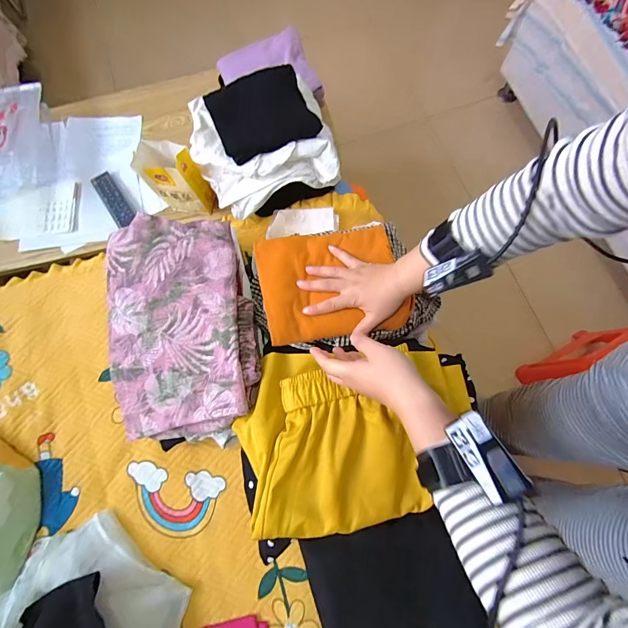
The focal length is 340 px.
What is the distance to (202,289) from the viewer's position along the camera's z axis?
1.733ft

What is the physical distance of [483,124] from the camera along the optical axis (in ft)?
4.815

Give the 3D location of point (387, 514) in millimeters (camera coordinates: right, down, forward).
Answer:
(95, 261, 447)

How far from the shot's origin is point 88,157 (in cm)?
86.5

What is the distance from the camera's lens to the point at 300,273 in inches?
20.61

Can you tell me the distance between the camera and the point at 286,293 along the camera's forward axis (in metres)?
0.505

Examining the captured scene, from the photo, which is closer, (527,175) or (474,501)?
(474,501)

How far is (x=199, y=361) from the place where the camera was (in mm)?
510

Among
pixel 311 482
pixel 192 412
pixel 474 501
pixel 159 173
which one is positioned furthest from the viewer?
pixel 159 173

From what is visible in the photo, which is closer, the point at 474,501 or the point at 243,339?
the point at 474,501

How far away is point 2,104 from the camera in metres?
0.812

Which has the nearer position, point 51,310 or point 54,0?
point 51,310

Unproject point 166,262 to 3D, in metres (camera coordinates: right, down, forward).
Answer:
(-0.235, -0.082, 0.545)

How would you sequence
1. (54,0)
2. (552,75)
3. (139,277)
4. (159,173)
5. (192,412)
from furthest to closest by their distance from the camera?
1. (54,0)
2. (552,75)
3. (159,173)
4. (139,277)
5. (192,412)

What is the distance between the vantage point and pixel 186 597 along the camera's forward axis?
1.940 feet

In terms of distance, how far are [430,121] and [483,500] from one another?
1.530 meters

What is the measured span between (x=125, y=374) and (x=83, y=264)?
375 millimetres

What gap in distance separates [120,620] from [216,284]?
0.565 m

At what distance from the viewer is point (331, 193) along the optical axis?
30.72 inches

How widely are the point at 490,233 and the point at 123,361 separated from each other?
1.758 feet

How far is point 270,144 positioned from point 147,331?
0.419 metres

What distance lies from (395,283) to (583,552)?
0.486 meters

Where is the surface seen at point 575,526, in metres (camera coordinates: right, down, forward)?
(0.405, 0.328, 0.531)
